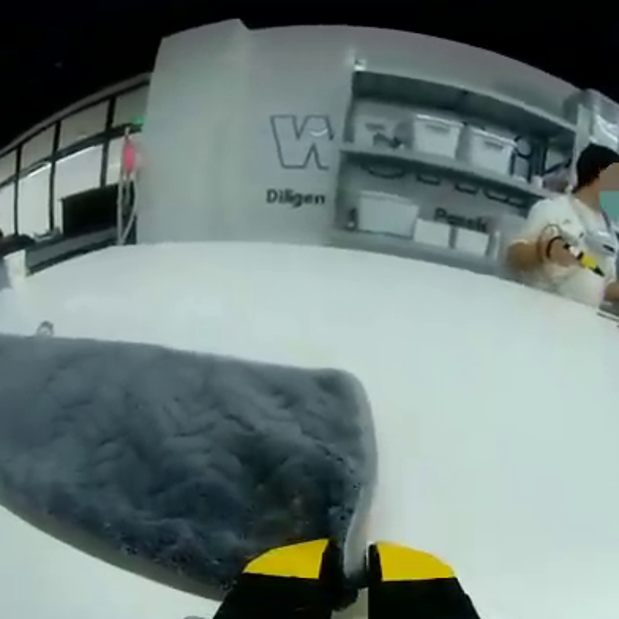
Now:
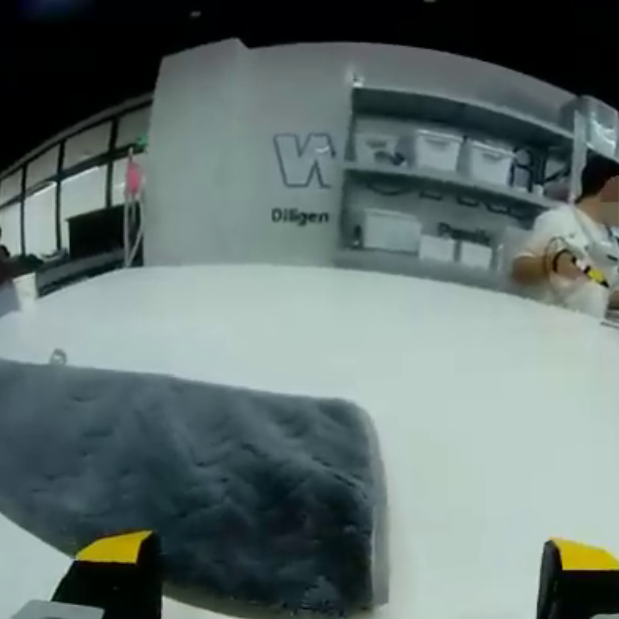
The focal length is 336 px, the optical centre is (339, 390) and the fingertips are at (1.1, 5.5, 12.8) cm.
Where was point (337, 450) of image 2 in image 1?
[328, 424]
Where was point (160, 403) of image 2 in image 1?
[146, 371]
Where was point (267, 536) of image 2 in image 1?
[253, 513]
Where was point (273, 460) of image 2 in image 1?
[260, 432]
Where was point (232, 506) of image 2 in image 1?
[215, 479]
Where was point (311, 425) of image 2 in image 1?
[303, 397]
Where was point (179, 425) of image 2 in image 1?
[164, 394]
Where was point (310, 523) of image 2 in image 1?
[298, 501]
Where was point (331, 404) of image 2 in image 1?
[325, 375]
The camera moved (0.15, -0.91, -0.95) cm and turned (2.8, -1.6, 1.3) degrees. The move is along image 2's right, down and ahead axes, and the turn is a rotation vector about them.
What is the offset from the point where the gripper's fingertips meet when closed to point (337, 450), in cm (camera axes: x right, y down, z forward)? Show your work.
In image 1: (328, 424)
Lens distortion: too large to triangulate
Estimated depth ≈ 19.4 cm
Right of the camera = (x − centre x) × depth / focal length = (337 − 339) × 19.4 / 336 = -0.1 cm
Down from the camera = (y − centre y) × depth / focal length = (450 − 390) × 19.4 / 336 = 3.5 cm
From the fingertips = (right, down, depth) − fingertips = (-0.1, 3.5, 19.4) − (1.1, 5.5, 12.8) = (-1.2, -2.0, 6.6) cm
Between the fingers? no
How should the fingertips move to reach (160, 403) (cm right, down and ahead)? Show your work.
In image 1: (146, 371)
Lens distortion: too large to triangulate
Estimated depth ≈ 22.7 cm
Right of the camera ≈ -13.4 cm
Down from the camera ≈ 1.0 cm
From the fingertips = (right, down, depth) − fingertips = (-13.4, 1.0, 22.7) − (1.1, 5.5, 12.8) = (-14.5, -4.5, 9.9) cm
Between the fingers? no
